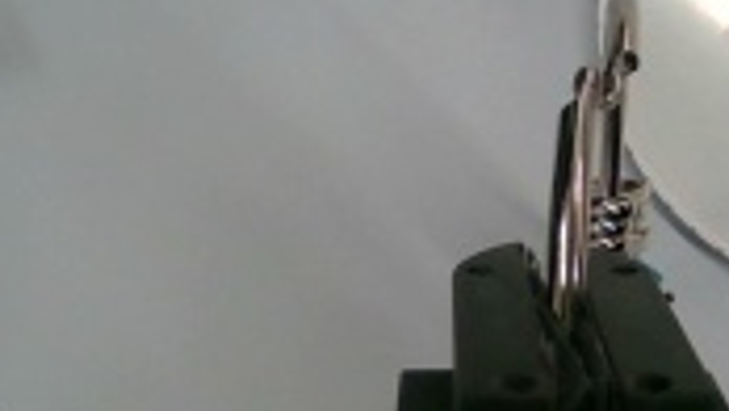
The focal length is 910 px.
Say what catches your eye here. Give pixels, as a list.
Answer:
- small metal clip (601, 132)

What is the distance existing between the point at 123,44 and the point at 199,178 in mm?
57

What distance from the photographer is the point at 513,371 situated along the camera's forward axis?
0.083 metres

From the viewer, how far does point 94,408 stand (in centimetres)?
34.7

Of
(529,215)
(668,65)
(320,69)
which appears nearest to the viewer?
(668,65)

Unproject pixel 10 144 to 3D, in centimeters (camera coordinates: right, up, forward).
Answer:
(-13.1, 2.2, 36.1)

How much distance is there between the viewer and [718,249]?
263 millimetres

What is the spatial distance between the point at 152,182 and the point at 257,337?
2.69 inches

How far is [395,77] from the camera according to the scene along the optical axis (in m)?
0.311

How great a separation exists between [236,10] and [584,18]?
12.1 cm

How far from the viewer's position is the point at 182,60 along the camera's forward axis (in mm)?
337

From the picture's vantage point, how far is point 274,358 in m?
0.323

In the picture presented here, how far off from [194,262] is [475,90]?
0.118m

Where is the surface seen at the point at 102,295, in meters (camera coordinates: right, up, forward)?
(-0.095, -0.034, 0.347)

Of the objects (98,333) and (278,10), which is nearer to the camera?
(278,10)

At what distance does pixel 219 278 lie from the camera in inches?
13.02

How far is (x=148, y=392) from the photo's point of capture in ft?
1.115

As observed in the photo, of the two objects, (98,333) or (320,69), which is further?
(98,333)
